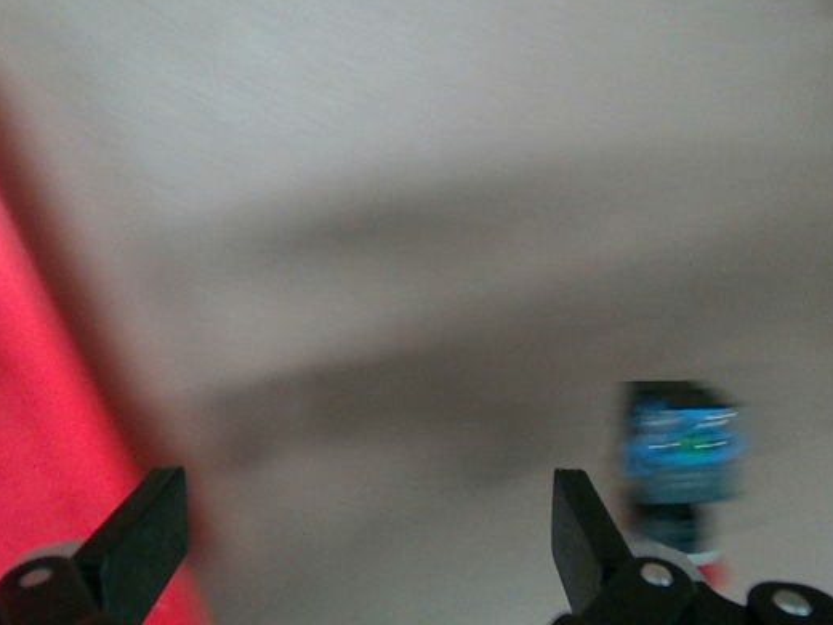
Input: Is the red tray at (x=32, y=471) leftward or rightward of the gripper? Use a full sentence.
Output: With respect to the fingers, the red tray at (x=32, y=471) is located on the left.
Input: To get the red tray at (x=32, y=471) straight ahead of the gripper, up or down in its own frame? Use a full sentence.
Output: In the gripper's frame, the vertical direction toward the red tray at (x=32, y=471) is down.
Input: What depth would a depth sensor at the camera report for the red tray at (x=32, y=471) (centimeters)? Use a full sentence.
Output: The camera is separated from the red tray at (x=32, y=471) by 23.2 cm.
